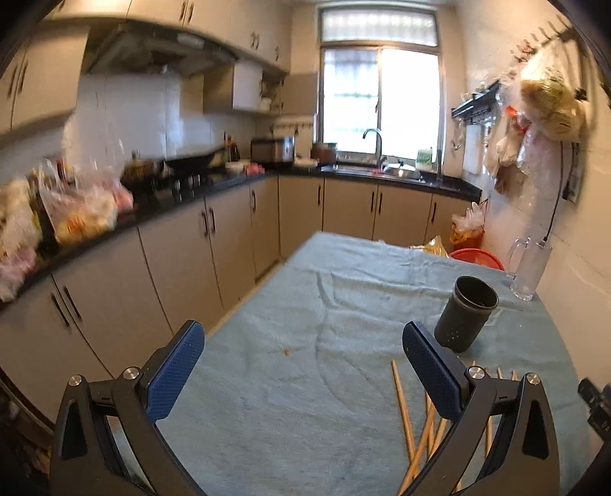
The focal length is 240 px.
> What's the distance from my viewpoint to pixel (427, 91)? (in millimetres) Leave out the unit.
1495
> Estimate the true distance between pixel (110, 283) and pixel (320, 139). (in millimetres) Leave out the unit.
2044
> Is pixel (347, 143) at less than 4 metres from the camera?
Yes.
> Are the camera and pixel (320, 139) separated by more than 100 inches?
No.
